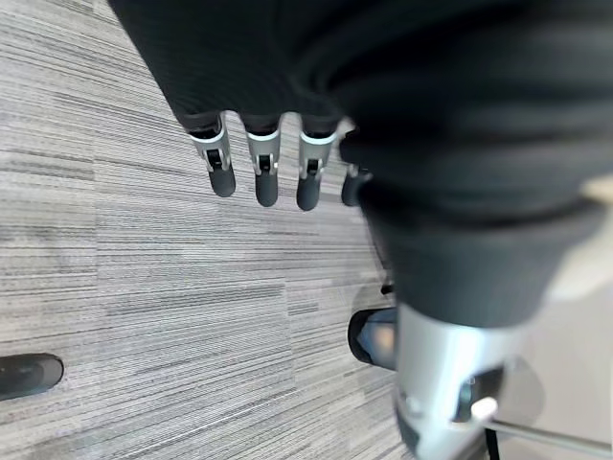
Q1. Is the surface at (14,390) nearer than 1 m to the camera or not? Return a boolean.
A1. true

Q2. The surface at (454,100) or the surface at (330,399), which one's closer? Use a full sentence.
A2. Comparing the surface at (330,399) with the surface at (454,100), the nearer to the camera is the surface at (454,100).

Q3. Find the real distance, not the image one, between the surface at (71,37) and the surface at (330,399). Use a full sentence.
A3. Between the surface at (71,37) and the surface at (330,399), the distance is 0.950 m.

